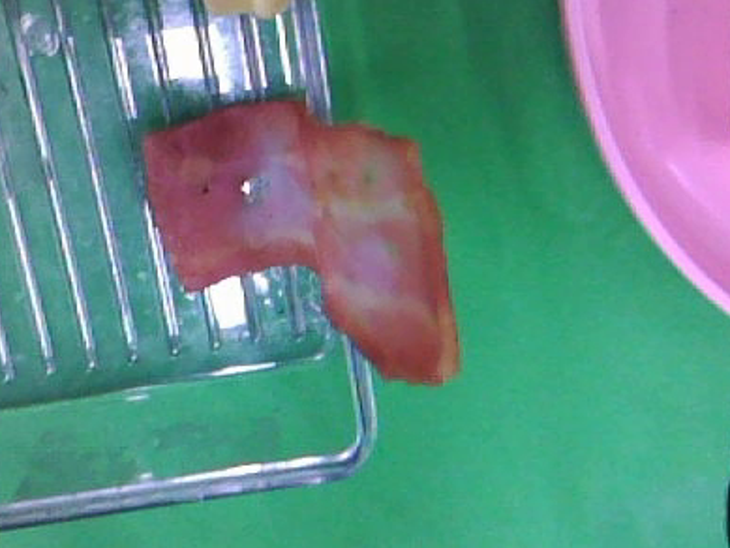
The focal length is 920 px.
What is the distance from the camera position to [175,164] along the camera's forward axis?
22.6cm

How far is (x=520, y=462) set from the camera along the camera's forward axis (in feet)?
0.86

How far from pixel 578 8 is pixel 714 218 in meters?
0.07

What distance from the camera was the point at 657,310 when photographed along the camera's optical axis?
0.25 meters

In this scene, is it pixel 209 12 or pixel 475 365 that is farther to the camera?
pixel 475 365

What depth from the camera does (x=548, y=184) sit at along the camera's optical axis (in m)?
0.24

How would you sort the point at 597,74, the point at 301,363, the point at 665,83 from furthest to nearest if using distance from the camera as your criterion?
the point at 301,363 → the point at 665,83 → the point at 597,74

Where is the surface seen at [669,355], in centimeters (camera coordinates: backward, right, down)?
(-25.6, 8.3, 2.2)

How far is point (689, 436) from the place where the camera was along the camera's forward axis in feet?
0.86

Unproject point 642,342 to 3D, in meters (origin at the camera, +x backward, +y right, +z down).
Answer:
(-0.254, 0.075, 0.018)

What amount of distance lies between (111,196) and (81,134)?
1.7cm

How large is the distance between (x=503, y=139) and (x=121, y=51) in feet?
0.32

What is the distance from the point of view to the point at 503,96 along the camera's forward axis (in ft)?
0.76

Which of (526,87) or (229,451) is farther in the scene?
(229,451)

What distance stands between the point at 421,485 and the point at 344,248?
0.11m

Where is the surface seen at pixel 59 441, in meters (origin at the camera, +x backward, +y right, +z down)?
(-0.254, -0.083, 0.045)

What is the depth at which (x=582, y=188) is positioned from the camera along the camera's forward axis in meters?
0.24

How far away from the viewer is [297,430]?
257 mm

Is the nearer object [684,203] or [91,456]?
[684,203]

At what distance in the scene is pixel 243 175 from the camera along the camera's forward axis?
22.8cm

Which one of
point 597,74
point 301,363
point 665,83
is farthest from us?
point 301,363

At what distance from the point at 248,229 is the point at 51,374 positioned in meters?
0.07

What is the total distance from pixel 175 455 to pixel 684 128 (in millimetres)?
159
